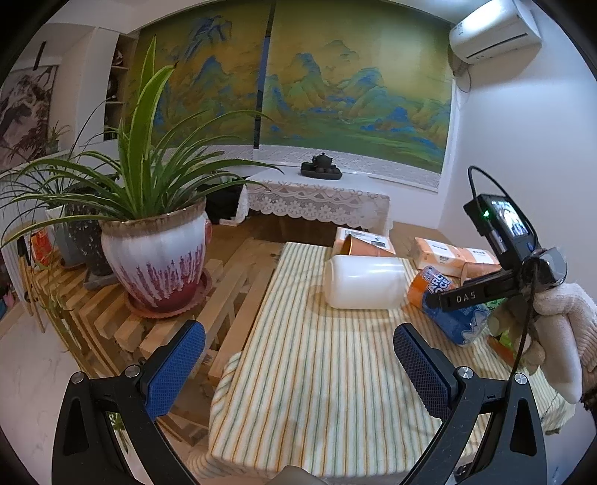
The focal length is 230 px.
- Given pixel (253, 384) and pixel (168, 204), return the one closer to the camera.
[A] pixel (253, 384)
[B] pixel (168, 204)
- A
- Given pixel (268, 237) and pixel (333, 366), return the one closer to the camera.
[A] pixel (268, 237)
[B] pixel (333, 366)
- B
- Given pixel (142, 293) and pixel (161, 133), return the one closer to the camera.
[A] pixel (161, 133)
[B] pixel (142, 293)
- B
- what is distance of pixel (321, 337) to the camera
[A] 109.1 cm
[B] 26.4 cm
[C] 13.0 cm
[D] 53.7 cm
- B
